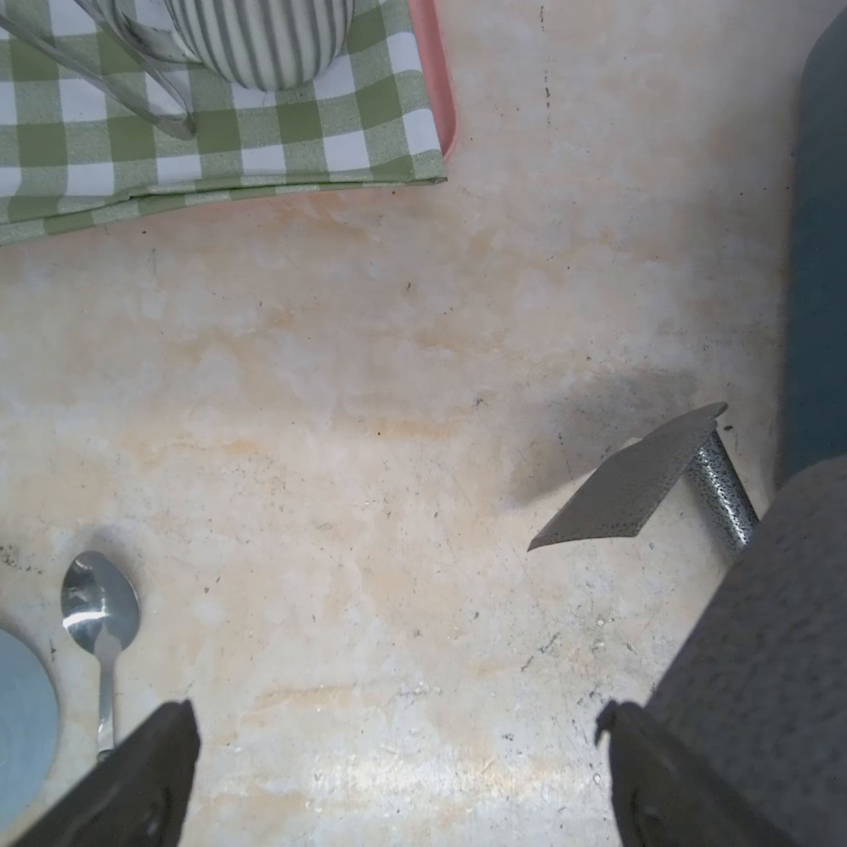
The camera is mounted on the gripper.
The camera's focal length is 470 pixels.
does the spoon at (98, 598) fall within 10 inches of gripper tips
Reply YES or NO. YES
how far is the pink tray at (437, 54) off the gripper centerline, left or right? 3.2 centimetres right
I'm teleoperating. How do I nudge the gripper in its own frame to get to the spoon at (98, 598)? 13.8 centimetres left / 7.7 centimetres down / 11.1 centimetres forward
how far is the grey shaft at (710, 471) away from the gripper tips 23.5 centimetres
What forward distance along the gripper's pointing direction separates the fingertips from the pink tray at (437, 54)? 28.7 centimetres
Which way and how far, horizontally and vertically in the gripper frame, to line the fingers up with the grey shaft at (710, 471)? 17.2 centimetres right / 3.6 centimetres down
